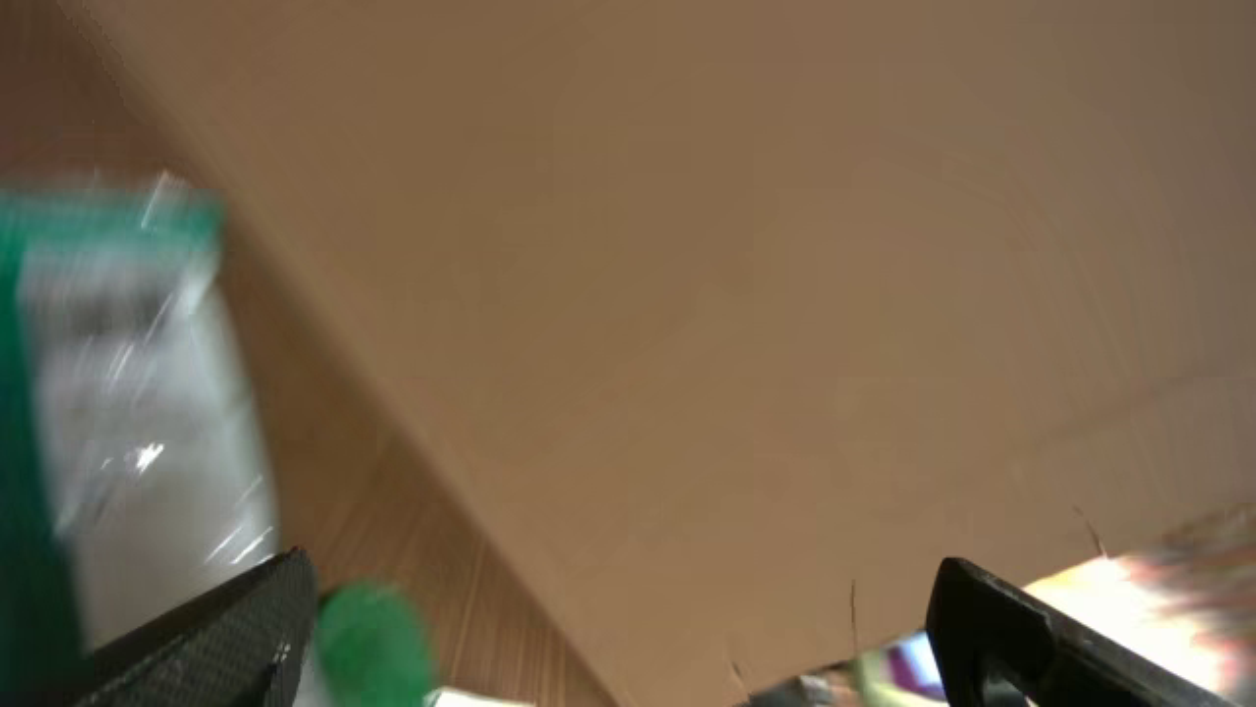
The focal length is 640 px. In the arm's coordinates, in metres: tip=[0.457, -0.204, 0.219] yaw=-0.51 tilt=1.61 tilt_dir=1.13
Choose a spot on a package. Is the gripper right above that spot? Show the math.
Package: pixel (120, 366)
Going straight down, the gripper lands: below the picture
Gap right in the picture ≈ -0.080 m
Gap up in the picture ≈ 0.181 m
Picture right, in the arm's axes = (cos(yaw), sin(yaw)) = (cos(-0.51), sin(-0.51)) = (0.873, -0.488)
Picture up, in the arm's axes = (-sin(yaw), cos(yaw)) = (0.488, 0.873)
Move = gap right * picture right + gap up * picture up = -0.080 * (0.873, -0.488) + 0.181 * (0.488, 0.873) = (0.018, 0.197) m
Target = tip + move = (0.457, -0.204) + (0.018, 0.197) = (0.475, -0.007) m
Length of the move = sqrt(0.018^2 + 0.197^2) = 0.198 m
Lined up (within 0.02 m)? 0.198 >= 0.02, so no
